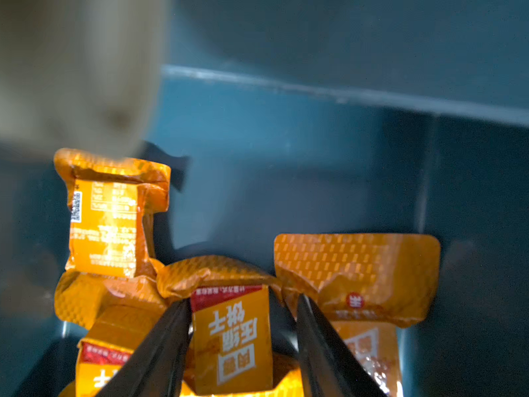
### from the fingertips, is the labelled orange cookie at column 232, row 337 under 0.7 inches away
yes

